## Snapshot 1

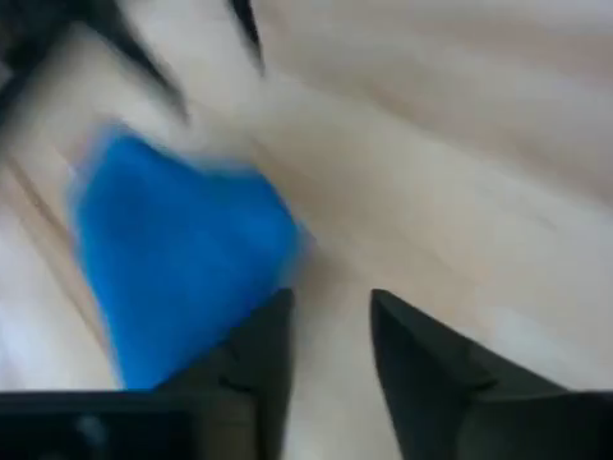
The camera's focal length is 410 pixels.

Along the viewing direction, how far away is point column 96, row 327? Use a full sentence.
From the lens, point column 96, row 327 is about 22.6 centimeters away.
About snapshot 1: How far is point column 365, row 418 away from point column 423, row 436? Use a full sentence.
Point column 423, row 436 lies at a distance from point column 365, row 418 of about 8.5 centimeters.
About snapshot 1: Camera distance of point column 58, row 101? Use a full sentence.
Along the camera's viewing axis, point column 58, row 101 is 33.9 centimeters out.
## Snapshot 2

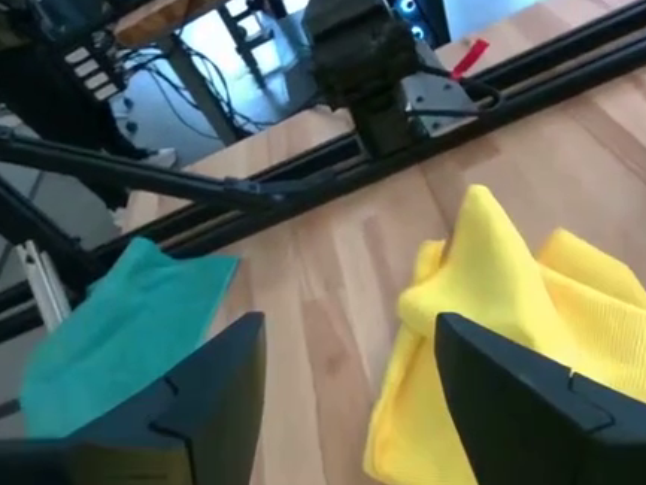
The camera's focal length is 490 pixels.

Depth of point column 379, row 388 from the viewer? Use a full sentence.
In this image, the depth of point column 379, row 388 is roughly 34.7 centimeters.
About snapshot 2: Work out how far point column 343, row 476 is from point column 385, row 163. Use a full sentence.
distance from point column 343, row 476 to point column 385, row 163 is roughly 29.0 centimeters
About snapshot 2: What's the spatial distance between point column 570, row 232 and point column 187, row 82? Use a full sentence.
The direct distance between point column 570, row 232 and point column 187, row 82 works out to 133.5 centimeters.
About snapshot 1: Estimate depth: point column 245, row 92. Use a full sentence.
Point column 245, row 92 lies at roughly 24.2 centimeters from the camera.
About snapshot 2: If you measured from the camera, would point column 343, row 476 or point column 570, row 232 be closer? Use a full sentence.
Of the two, point column 343, row 476 and point column 570, row 232, the one nearest the camera is point column 343, row 476.
